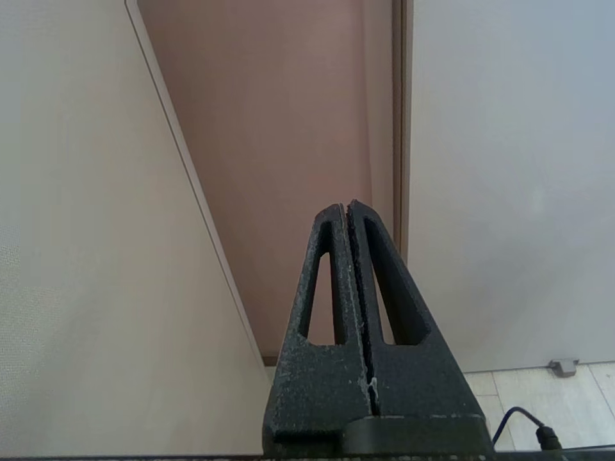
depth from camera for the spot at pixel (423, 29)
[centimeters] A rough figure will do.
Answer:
Approx. 50 centimeters
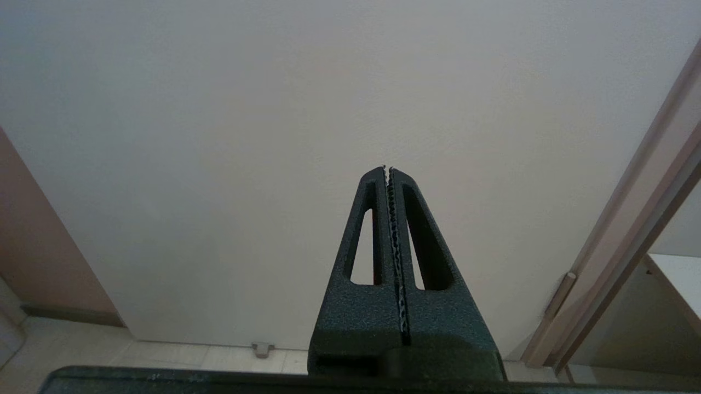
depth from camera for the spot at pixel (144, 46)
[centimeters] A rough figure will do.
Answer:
Approx. 35 centimeters
